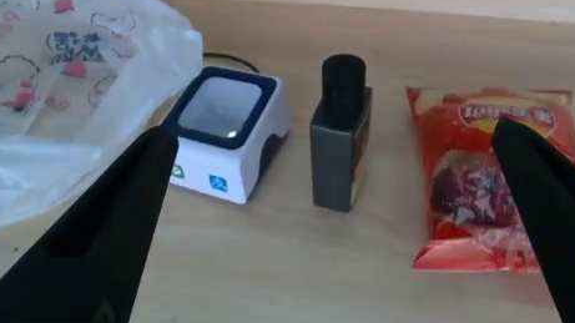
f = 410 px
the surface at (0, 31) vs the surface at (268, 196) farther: The surface at (0, 31).
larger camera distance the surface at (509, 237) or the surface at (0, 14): The surface at (0, 14).
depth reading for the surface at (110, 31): 51.6 centimeters.
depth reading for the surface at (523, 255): 27.5 centimeters.
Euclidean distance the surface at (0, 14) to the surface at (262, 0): 33.2 centimeters.
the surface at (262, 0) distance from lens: 61.3 centimeters.
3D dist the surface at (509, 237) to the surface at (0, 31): 59.4 centimeters.
